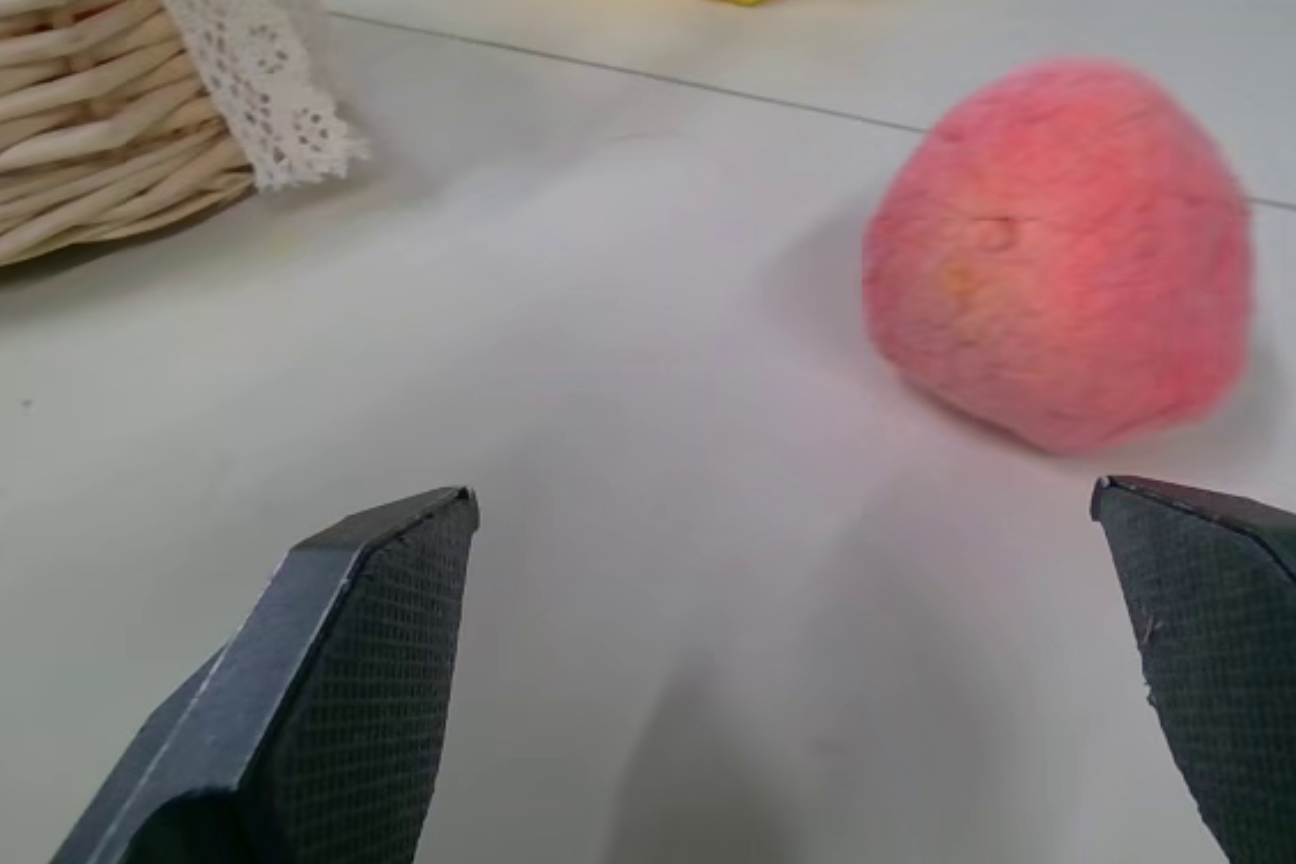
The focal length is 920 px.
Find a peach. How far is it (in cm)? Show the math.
Location: (1062, 256)
Edges: (908, 162), (1243, 354)
Size in the image = √((1243 − 908)² + (354 − 162)²) = 386 px
Actual size ≈ 6.3 cm
Depth = focal length × actual size / size in the image = 920 × 6.3 / 386 = 15.0 cm
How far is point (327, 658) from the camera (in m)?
0.07
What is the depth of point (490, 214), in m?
0.23
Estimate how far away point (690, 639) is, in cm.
13.9
